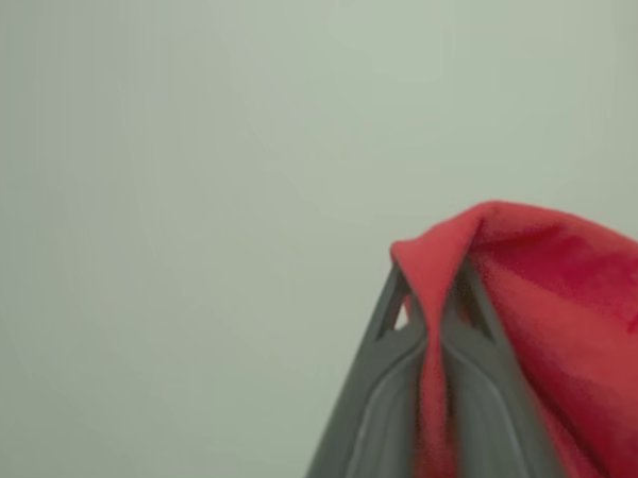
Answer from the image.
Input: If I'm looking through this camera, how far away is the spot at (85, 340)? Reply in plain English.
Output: The spot at (85, 340) appears at a camera distance of 70.9 centimetres.
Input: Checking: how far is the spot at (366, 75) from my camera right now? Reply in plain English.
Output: From the viewpoint of this photo, the spot at (366, 75) is 81.9 centimetres away.
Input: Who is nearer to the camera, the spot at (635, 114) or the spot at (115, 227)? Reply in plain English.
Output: Out of the spot at (635, 114) and the spot at (115, 227), closest to the camera is the spot at (115, 227).
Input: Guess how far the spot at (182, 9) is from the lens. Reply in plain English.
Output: The spot at (182, 9) sits 77.7 centimetres from the camera.
